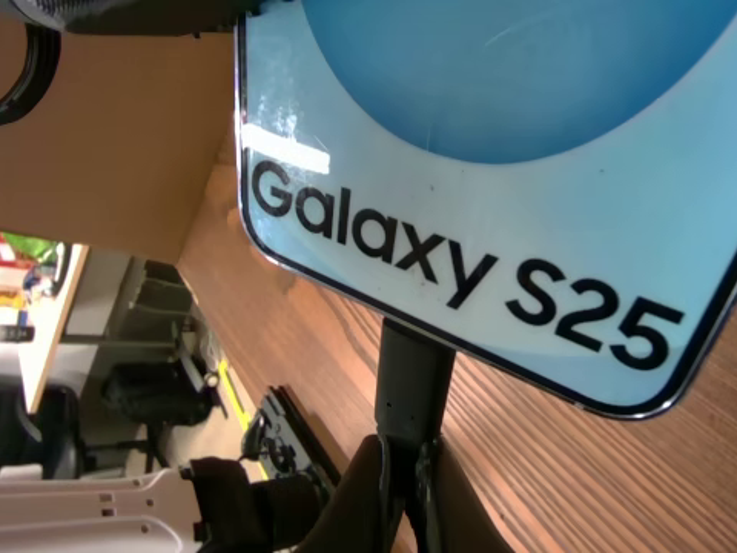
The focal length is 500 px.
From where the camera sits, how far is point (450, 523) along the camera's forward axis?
2.37 inches

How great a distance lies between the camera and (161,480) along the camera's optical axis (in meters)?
0.39

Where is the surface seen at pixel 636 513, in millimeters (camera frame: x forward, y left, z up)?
(295, -166, -147)

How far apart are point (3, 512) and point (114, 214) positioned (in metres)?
0.57

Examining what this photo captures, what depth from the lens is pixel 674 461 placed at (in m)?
0.28

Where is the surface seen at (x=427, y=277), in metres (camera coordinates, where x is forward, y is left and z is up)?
(0.064, -0.008, 0.000)

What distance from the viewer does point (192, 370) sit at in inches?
94.70

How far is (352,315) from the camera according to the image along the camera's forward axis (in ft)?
1.71

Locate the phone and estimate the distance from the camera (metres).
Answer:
(535, 171), 0.052 metres

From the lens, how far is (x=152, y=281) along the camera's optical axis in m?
2.45

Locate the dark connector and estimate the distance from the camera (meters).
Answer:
(415, 377), 0.083 meters

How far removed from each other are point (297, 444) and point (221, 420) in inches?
73.87

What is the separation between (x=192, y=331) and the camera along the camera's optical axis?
2.57 metres

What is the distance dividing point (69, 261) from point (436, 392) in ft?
6.95

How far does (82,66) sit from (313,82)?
76.4 cm

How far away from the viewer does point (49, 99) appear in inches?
26.79

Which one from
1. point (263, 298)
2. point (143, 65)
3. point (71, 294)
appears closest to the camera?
point (263, 298)

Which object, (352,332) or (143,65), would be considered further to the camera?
(143,65)

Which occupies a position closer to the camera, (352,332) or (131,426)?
(352,332)
